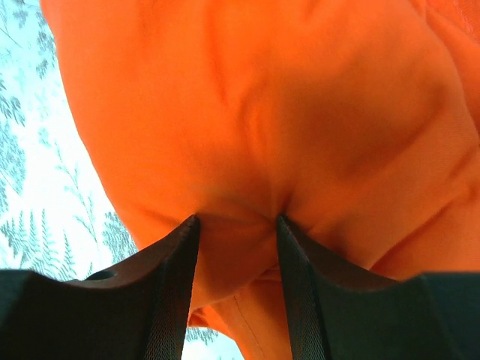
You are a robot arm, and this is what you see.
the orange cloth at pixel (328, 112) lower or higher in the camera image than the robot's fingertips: Higher.
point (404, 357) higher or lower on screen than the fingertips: Lower.
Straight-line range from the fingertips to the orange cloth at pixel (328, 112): 0.07 m.
